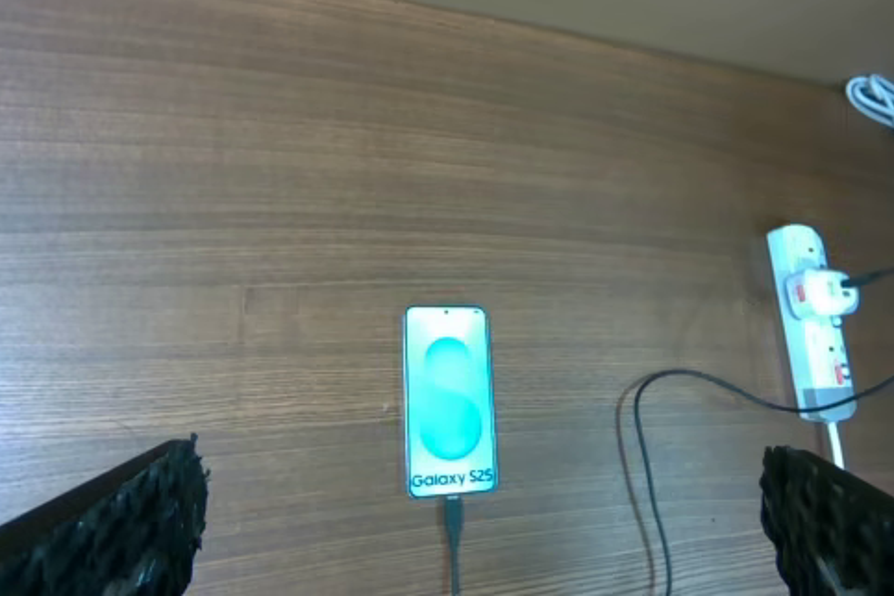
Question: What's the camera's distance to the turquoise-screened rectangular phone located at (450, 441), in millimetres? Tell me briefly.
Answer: The turquoise-screened rectangular phone located at (450, 441) has a depth from the camera of 463 mm.

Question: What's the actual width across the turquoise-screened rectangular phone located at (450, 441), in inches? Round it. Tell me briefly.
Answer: The true width of the turquoise-screened rectangular phone located at (450, 441) is 3 in.

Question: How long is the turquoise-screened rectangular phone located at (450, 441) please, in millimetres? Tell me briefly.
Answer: In real life, the turquoise-screened rectangular phone located at (450, 441) is about 143 mm long.

